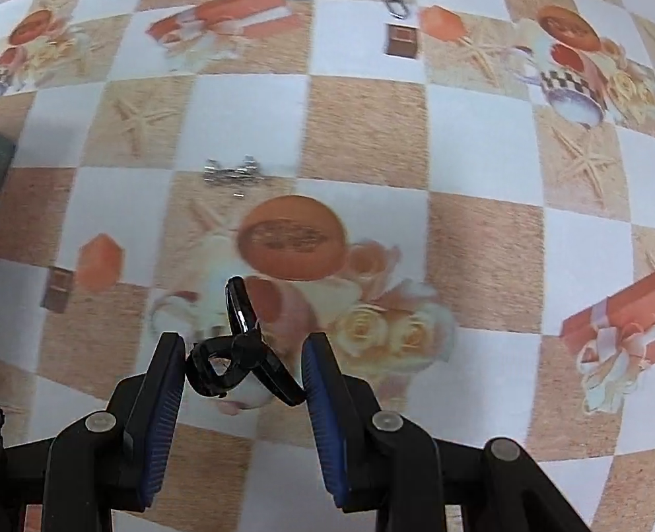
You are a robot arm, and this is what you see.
Prompt: What distance is the spot near 384,162 from the camera at? Answer in a sentence.
Response: Along the camera's viewing axis, the spot near 384,162 is 19.9 centimeters out.

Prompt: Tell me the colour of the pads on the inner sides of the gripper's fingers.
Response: The pads on the inner sides of the fingers are dark blue.

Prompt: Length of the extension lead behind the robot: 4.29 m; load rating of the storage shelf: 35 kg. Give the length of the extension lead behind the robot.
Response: 4.29 m

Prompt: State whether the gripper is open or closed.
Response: Partly open

Prompt: Report the depth value at the surface at 337,84. Answer in a sentence.
Response: The distance from the camera to the surface at 337,84 is 20.8 centimeters.

Prompt: What's the range from the camera to the surface at 146,443? Answer in a sentence.
Response: The photo places the surface at 146,443 at a depth of 7.0 centimeters.

Prompt: how about the surface at 494,9, is it farther than 46 centimeters from the camera
Response: No

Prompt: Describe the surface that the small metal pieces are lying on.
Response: They are lying on a checked cloth or covering printed with flowers, starfish and other pictures.

